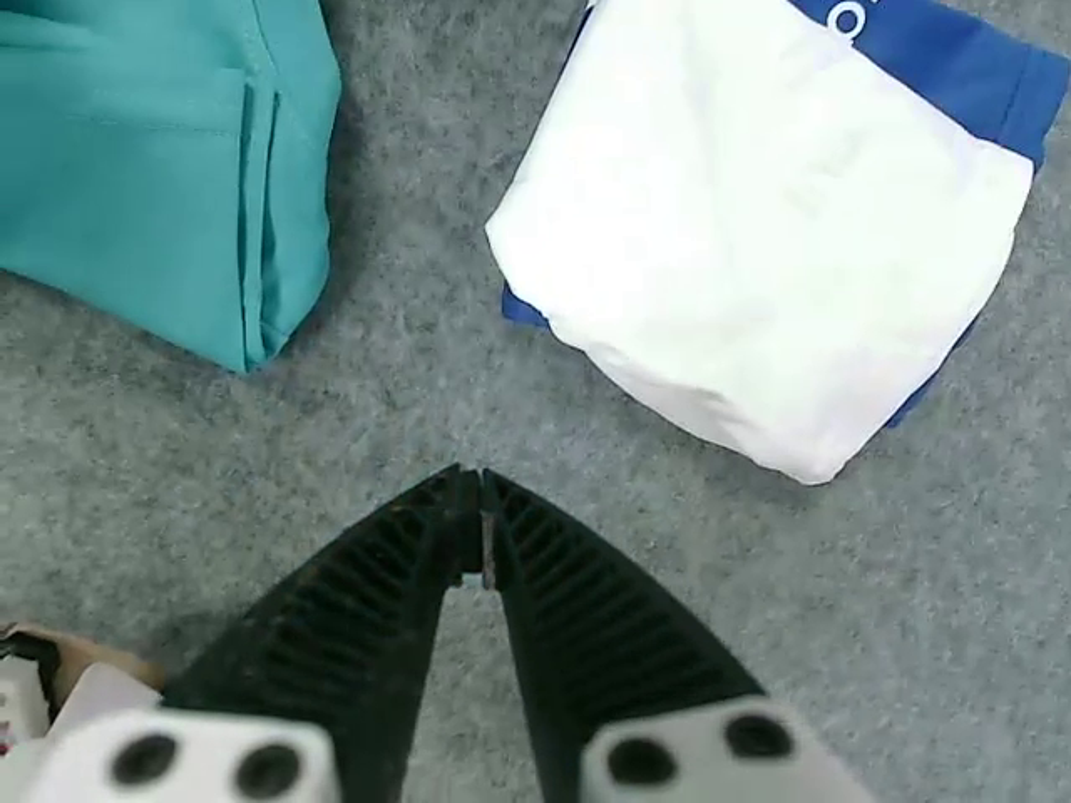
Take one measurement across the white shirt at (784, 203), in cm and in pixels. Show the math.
Actual size ≈ 16.3 cm
Endpoints: (552, 97), (989, 297)
Size in the image = √((989 - 552)² + (297 - 97)²) = 481 px
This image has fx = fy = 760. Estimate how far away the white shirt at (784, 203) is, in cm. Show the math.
Distance from the camera = focal length × actual size / size in the image = 760 × 16.3 / 481 = 25.8 cm
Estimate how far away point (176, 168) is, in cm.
22.3
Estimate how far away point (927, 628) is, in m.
0.341
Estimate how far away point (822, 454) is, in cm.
26.5
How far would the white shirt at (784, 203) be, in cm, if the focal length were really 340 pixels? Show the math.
Distance from the camera = focal length × actual size / size in the image = 340 × 16.3 / 481 = 11.5 cm
